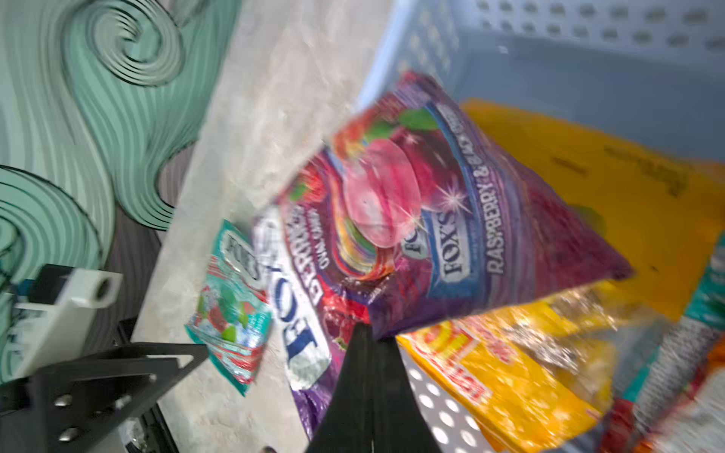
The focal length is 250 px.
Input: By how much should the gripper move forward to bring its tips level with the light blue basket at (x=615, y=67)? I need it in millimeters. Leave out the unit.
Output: 117
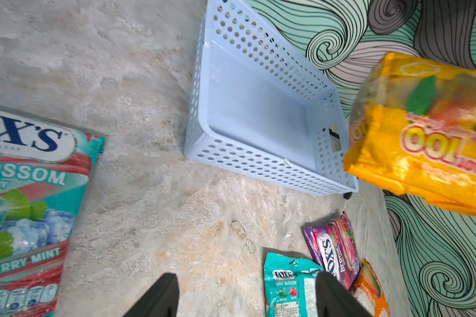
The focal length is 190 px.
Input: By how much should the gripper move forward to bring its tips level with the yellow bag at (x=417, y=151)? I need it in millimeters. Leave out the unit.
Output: 113
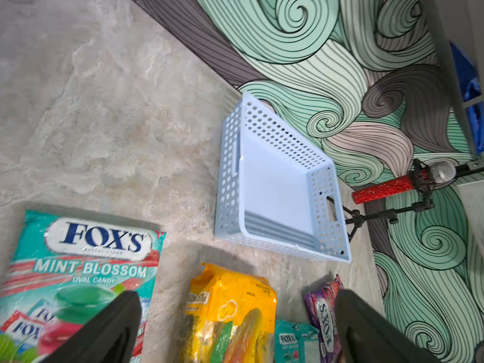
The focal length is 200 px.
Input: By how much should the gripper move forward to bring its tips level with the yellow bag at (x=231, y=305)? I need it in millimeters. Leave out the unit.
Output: 107
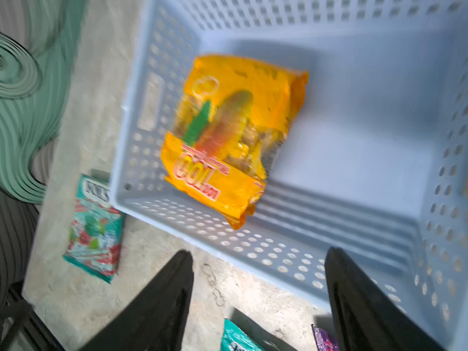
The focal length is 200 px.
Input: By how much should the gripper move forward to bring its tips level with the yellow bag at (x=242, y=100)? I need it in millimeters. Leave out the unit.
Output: 144
